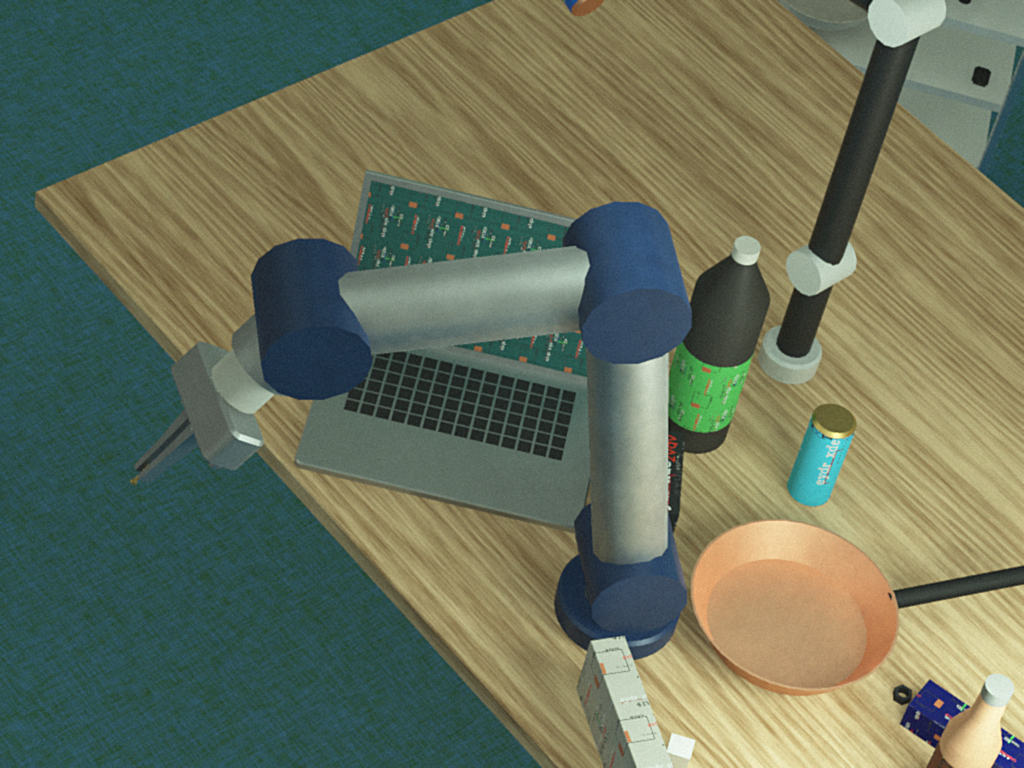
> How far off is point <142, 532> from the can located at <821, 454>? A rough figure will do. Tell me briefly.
roughly 1.2 meters
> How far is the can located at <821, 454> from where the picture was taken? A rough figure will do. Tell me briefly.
2.9 meters, roughly.
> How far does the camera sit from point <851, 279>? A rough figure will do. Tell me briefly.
Somewhere near 3.3 meters.
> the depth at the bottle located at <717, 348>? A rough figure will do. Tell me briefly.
Maybe 2.9 meters.
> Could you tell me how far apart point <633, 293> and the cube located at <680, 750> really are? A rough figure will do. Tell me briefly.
Roughly 0.6 meters in a straight line.
